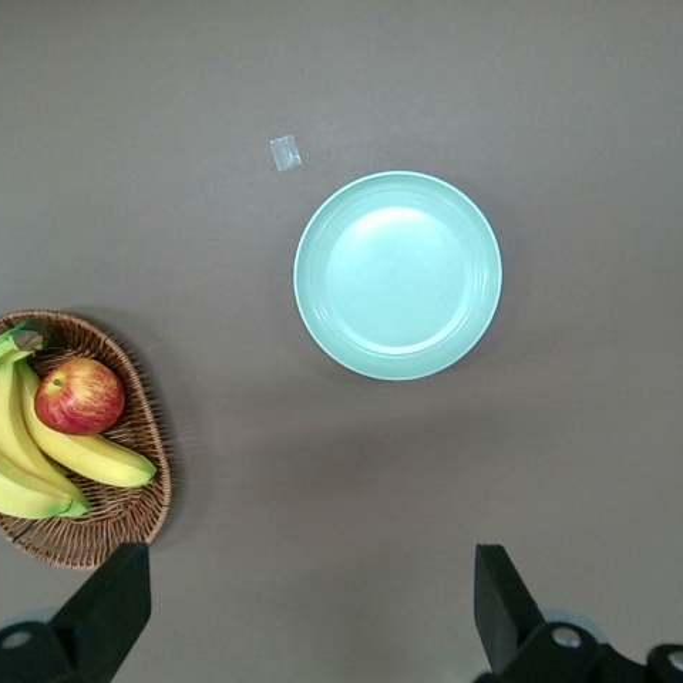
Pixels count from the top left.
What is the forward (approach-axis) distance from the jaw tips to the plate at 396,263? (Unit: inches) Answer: Approximately 15.2 in.
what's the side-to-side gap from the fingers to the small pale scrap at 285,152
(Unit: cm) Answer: Maybe 5.1 cm left.
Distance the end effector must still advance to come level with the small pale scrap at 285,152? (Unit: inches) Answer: I'd say 15.0 in.
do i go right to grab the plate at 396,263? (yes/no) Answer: yes
